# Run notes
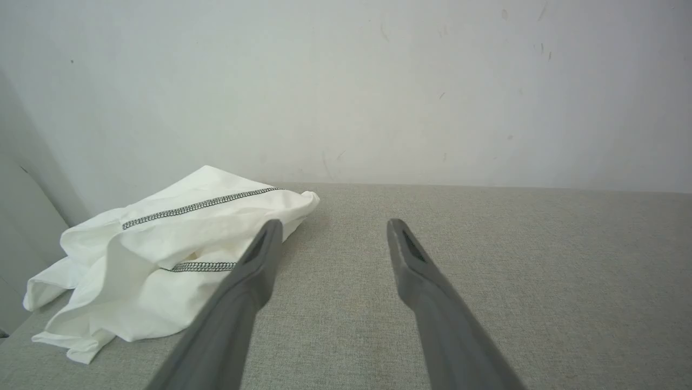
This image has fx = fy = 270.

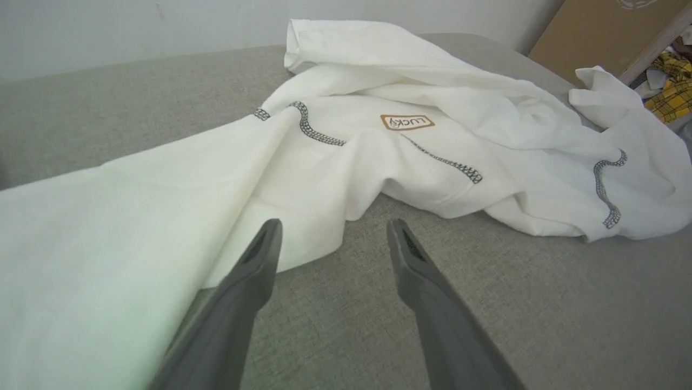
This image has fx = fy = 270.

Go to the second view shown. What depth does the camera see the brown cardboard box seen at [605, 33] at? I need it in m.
0.730
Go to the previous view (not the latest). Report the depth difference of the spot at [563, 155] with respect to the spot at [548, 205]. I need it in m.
0.176
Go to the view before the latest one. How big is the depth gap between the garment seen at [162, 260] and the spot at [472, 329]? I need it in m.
0.153
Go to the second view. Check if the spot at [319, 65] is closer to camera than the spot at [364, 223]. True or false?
False.
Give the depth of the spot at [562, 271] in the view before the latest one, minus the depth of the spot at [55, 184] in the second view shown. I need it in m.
0.129
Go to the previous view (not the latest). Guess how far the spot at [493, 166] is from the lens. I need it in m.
0.583
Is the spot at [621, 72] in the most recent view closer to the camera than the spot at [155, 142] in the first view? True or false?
False.
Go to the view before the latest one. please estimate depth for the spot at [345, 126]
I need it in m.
0.566
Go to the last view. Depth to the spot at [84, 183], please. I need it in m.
0.139
